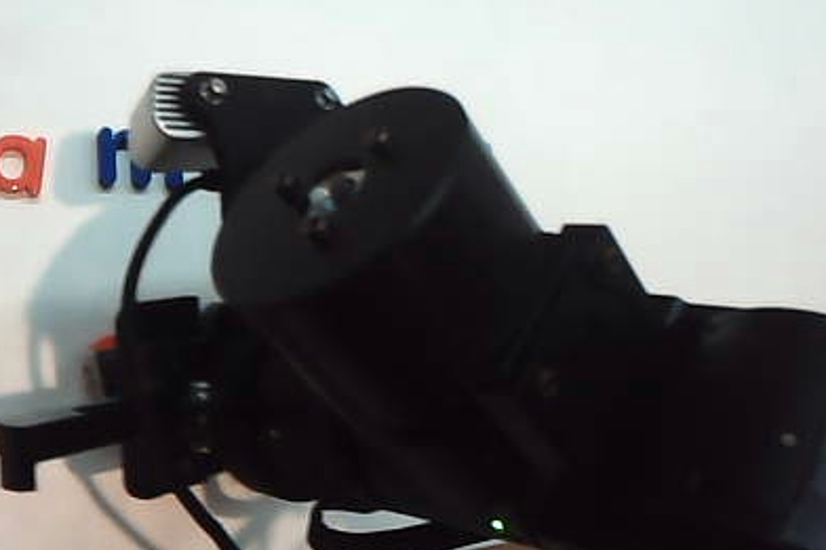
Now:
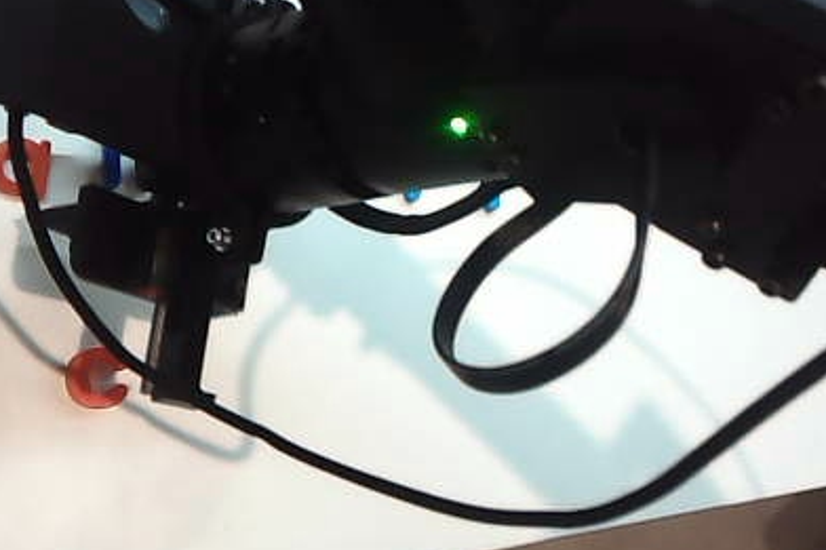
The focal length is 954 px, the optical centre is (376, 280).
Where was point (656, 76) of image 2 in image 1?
moved
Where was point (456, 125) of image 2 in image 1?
moved
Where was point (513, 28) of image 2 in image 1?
moved
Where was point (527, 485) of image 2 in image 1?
hidden
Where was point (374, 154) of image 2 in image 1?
moved
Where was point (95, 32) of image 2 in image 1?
moved
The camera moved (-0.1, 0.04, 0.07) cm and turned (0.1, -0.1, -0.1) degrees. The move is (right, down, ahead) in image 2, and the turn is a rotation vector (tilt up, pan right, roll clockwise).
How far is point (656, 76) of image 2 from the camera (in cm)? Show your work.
Match in image 1: it moved, so can't triangulate
Depth ≈ 17.1 cm
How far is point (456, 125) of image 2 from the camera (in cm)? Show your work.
Match in image 1: it moved, so can't triangulate
Depth ≈ 20.9 cm
